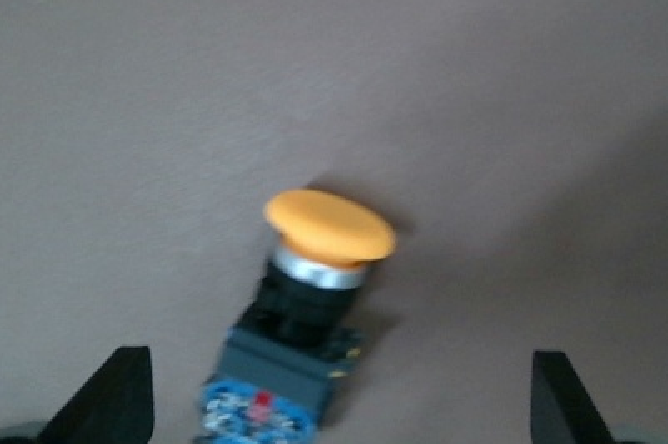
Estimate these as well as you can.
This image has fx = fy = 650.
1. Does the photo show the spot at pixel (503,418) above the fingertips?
no
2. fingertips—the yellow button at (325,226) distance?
3.9 cm
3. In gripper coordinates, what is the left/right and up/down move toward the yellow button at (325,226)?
left: 0.8 cm and up: 2.9 cm
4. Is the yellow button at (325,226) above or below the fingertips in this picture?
above
